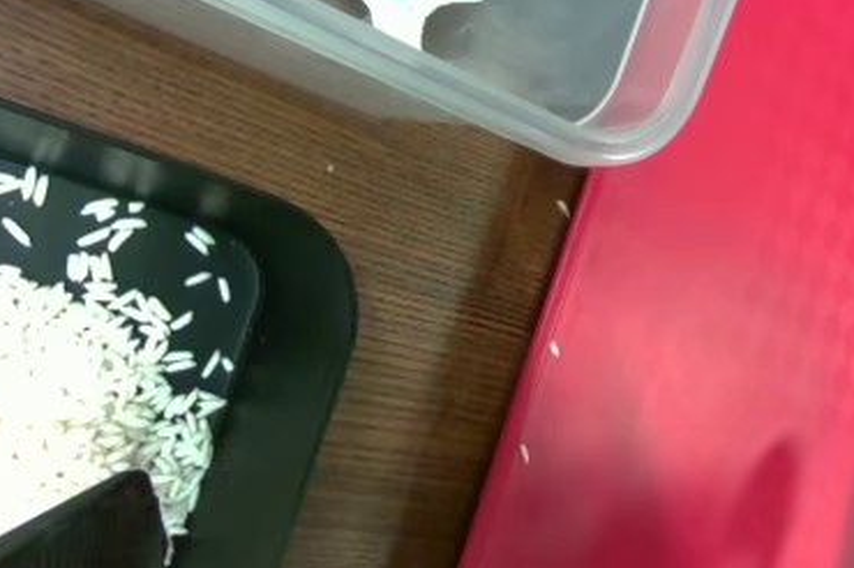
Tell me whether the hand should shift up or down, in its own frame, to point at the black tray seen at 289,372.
Down.
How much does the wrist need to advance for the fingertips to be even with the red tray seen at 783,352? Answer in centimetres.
17.4 centimetres.
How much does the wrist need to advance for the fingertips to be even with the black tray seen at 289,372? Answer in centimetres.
6.6 centimetres.
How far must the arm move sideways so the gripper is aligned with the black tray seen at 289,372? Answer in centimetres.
Left by 5.3 centimetres.
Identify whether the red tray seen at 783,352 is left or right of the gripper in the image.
Right.
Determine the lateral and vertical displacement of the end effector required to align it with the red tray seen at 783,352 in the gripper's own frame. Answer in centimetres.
Right by 9.9 centimetres; down by 9.4 centimetres.
